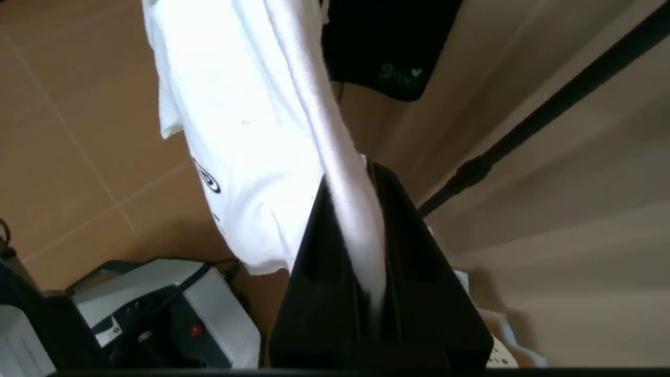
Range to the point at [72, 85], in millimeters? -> roughly 1166 millimeters
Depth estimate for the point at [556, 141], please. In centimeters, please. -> roughly 61.4 centimeters
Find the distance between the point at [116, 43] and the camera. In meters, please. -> roughly 1.240 meters
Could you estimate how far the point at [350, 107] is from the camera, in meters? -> roughly 1.195 meters
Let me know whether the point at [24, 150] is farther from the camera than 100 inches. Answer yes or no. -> no
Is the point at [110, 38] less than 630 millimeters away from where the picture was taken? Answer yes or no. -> no
